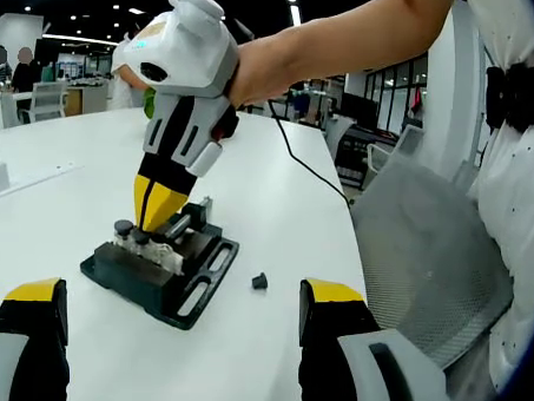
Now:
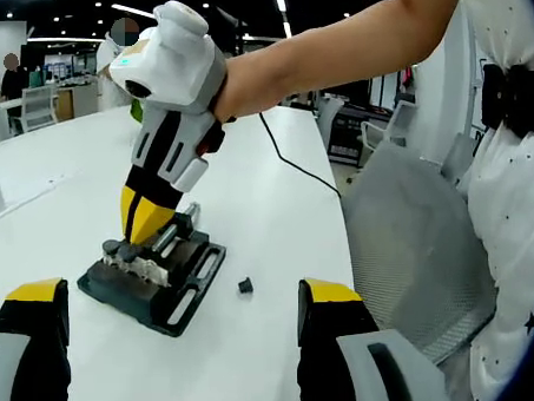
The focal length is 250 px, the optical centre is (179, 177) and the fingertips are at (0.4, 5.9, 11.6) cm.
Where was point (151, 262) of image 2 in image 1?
[166, 246]
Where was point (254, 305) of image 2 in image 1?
[267, 302]
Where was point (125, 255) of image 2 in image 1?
[138, 236]
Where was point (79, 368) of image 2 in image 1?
[77, 356]
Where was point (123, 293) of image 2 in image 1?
[131, 278]
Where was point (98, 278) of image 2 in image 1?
[106, 260]
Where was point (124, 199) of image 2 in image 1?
[137, 187]
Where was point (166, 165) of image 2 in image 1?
[181, 150]
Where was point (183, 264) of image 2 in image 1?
[196, 255]
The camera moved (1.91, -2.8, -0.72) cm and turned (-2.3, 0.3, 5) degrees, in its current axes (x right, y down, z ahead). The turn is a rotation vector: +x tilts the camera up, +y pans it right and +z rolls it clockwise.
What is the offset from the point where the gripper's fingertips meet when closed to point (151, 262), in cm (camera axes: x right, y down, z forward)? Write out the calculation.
In image 1: (166, 246)
Lens distortion: too large to triangulate
Depth by eye ~ 24.2 cm
Right of the camera ~ -2.8 cm
Down from the camera ~ 8.6 cm
From the fingertips = (right, down, depth) - fingertips = (-2.8, 8.6, 24.2) - (0.4, 5.9, 11.6) = (-3.2, 2.7, 12.6) cm
Between the fingers? no
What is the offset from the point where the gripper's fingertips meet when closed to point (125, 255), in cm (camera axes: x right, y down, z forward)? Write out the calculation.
In image 1: (138, 236)
Lens distortion: too large to triangulate
Depth by eye ~ 23.2 cm
Right of the camera ~ -5.2 cm
Down from the camera ~ 7.6 cm
From the fingertips = (right, down, depth) - fingertips = (-5.2, 7.6, 23.2) - (0.4, 5.9, 11.6) = (-5.6, 1.7, 11.6) cm
Between the fingers? no
